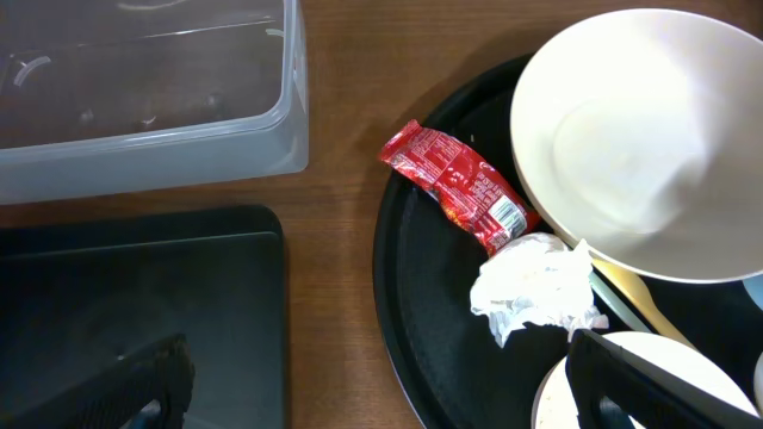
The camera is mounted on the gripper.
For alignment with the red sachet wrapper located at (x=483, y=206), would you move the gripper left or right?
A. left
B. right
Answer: B.
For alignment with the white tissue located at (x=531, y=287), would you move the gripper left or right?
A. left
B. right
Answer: B.
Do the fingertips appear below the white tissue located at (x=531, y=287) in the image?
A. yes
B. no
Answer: A.
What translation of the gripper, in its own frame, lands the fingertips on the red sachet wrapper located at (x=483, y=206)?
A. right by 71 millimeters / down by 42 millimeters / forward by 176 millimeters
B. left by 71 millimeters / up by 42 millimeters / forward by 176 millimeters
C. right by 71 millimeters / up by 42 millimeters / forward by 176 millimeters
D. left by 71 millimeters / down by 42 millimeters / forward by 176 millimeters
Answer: A.
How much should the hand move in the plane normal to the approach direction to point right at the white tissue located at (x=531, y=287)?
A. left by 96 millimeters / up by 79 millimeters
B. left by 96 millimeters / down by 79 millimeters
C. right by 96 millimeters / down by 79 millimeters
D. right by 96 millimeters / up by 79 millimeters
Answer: C.
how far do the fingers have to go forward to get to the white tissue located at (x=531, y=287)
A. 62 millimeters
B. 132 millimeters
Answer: B.
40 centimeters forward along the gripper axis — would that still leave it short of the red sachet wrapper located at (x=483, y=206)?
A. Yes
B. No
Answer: B.
